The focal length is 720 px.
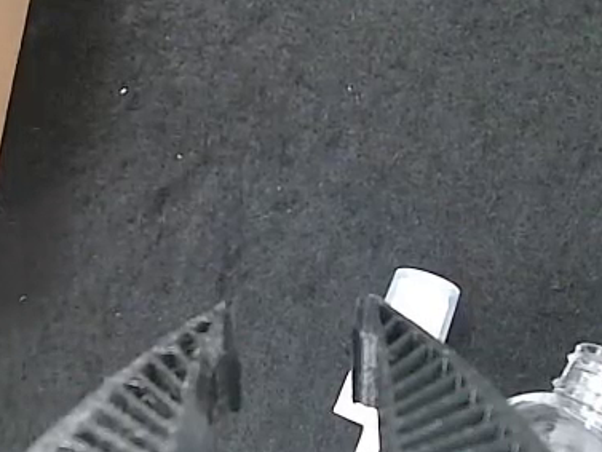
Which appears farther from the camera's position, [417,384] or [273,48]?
[273,48]

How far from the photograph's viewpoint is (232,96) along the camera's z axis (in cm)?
22.2

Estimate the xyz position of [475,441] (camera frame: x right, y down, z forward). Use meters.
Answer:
(0.023, 0.029, 0.096)

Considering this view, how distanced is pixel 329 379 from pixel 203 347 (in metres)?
0.086

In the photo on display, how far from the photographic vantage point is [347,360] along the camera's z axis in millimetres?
199

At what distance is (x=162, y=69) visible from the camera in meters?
0.225

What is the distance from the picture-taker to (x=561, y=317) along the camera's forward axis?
0.656 ft

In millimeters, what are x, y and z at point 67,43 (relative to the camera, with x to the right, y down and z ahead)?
(-73, -57, 229)

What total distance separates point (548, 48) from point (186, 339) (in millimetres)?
156

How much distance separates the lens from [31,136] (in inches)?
8.69

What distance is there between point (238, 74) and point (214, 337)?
0.399 ft

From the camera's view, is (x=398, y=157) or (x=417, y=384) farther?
(x=398, y=157)

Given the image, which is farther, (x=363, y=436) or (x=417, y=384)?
(x=363, y=436)

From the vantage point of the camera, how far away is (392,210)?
8.27 inches

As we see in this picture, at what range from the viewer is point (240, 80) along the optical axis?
22.3 cm

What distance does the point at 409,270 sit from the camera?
194 mm

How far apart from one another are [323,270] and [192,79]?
7.3 cm

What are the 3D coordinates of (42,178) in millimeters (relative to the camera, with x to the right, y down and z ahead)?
(-78, -14, 217)

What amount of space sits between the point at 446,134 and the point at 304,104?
44 millimetres

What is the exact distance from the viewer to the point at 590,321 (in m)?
0.199

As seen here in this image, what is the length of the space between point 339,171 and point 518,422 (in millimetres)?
124
